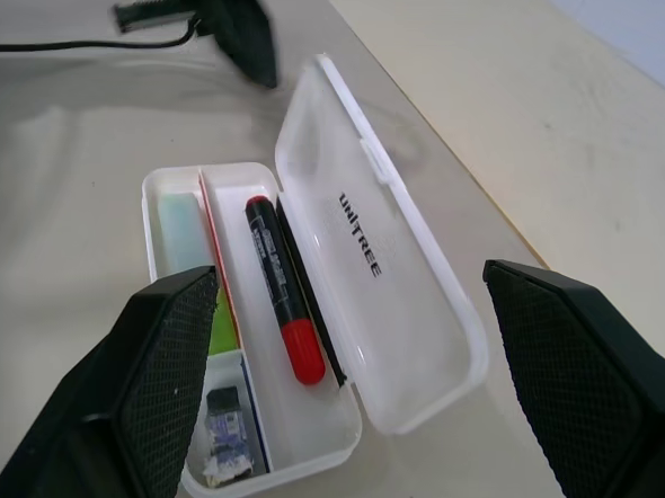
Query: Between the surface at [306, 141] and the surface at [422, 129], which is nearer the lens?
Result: Looking at the surface at [422, 129] and the surface at [306, 141], what sits nearer the lens is the surface at [306, 141].
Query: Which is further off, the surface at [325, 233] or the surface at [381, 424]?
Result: Seen from the camera, of the surface at [325, 233] and the surface at [381, 424] the further one is the surface at [325, 233].
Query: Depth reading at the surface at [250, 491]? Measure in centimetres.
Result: The camera's distance to the surface at [250, 491] comes out to 18.3 cm.
